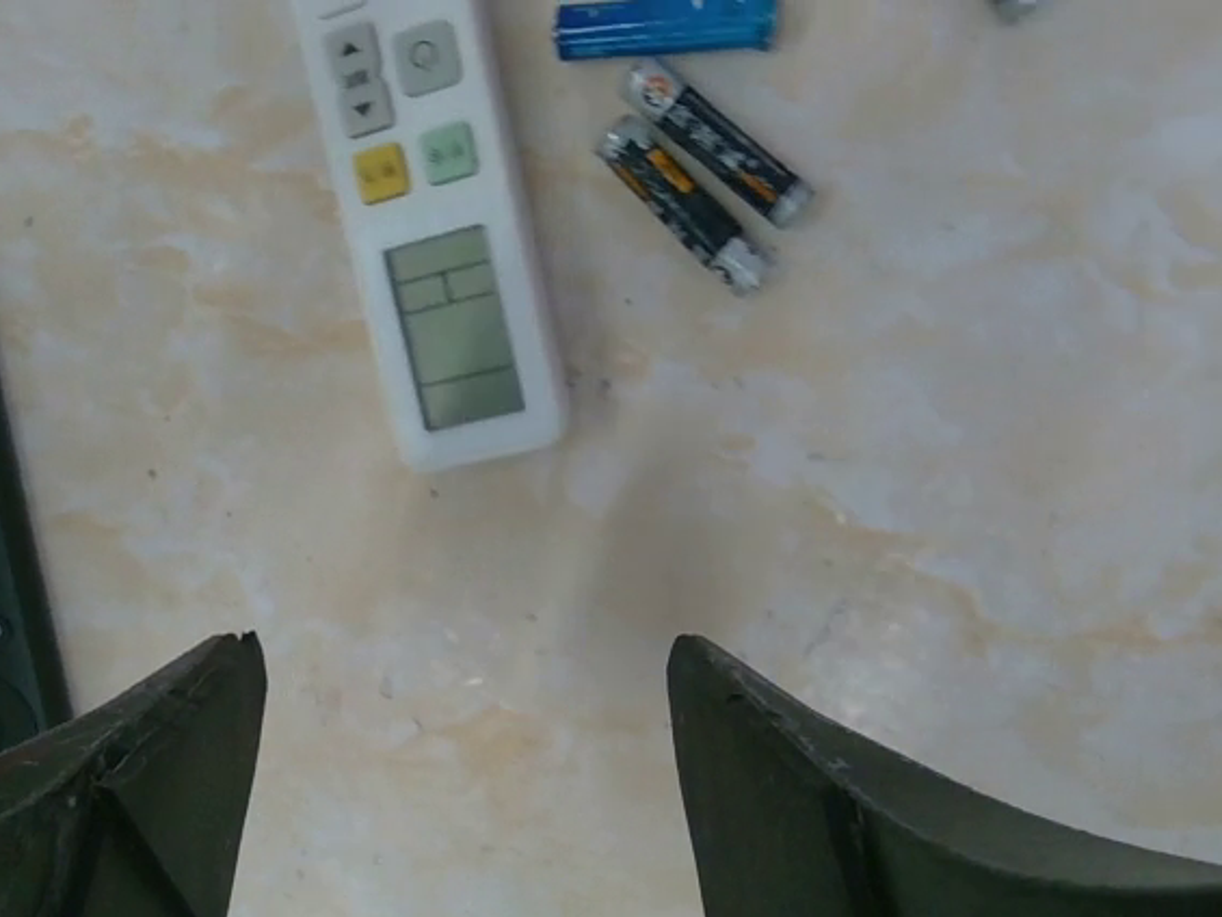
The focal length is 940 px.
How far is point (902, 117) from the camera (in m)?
0.181
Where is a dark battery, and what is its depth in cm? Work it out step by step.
Pixel: (656, 91)
Endpoints: (630, 70), (799, 212)
Apparent span = √((799 − 630)² + (212 − 70)²) = 221 px
Physical span ≈ 4.3 cm
Distance = focal length × physical span ÷ apparent span = 940 × 4.3 ÷ 221 = 18.3 cm
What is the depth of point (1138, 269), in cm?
17.8
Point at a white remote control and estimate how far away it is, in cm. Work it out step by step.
Pixel: (396, 52)
Endpoints: (349, 239), (524, 201)
Apparent span = √((524 − 349)² + (239 − 201)²) = 179 px
Physical span ≈ 3.6 cm
Distance = focal length × physical span ÷ apparent span = 940 × 3.6 ÷ 179 = 18.9 cm
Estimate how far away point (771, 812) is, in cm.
9.8
